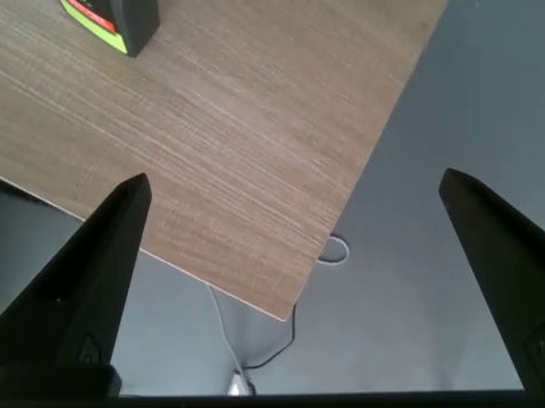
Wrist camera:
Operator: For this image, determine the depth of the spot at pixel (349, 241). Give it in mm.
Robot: 1123
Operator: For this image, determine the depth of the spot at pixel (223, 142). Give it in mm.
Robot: 296
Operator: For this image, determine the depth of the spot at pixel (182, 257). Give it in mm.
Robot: 290
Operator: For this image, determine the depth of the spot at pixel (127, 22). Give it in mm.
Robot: 232
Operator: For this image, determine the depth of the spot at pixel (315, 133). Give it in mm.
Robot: 320
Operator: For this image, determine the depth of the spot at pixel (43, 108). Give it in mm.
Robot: 261
